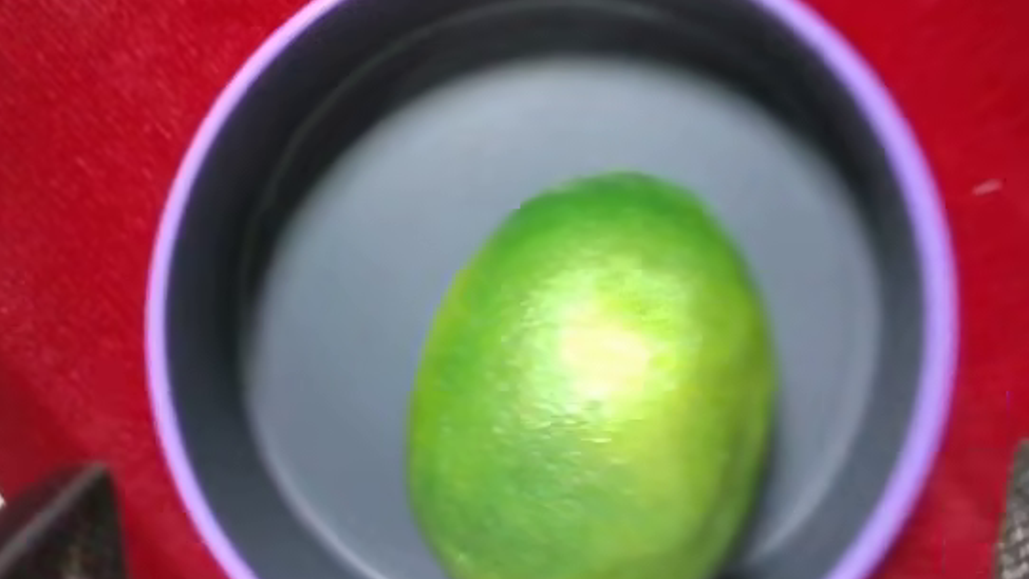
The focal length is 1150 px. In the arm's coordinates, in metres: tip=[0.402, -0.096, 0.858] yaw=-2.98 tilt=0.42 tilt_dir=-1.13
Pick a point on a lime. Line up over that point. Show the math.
Lime: at (587, 399)
Spot straight below the gripper: (575, 432)
Offset right in the picture: about 0.002 m
Offset up in the picture: about 0.005 m
Picture right, in the arm's axes = (cos(yaw), sin(yaw)) = (cos(-2.98), sin(-2.98)) = (-0.987, -0.161)
Picture up, in the arm's axes = (-sin(yaw), cos(yaw)) = (0.161, -0.987)
Move = offset right * picture right + offset up * picture up = 0.002 * (-0.987, -0.161) + 0.005 * (0.161, -0.987) = (-0.001, -0.005) m
Target = tip + move = (0.402, -0.096) + (-0.001, -0.005) = (0.401, -0.101) m
Length of the move = sqrt((-0.001)^2 + (-0.005)^2) = 0.005 m
Lined up to begin with (within 0.02 m)? 0.005 < 0.02, so yes
